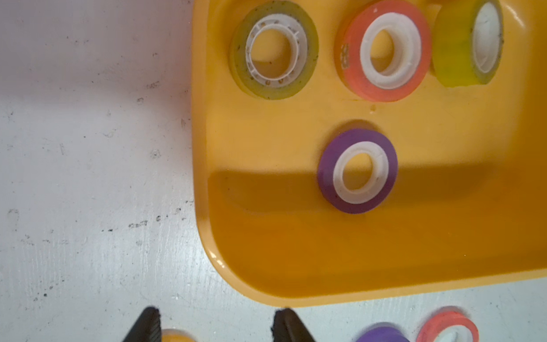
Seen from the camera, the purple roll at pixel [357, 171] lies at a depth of 217 millimetres.
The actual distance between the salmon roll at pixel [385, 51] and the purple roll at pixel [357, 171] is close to 74 millimetres.
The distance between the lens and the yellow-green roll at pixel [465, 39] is 195 millimetres.
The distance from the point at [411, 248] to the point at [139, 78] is 189 millimetres.
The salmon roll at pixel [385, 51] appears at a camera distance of 200 millimetres.
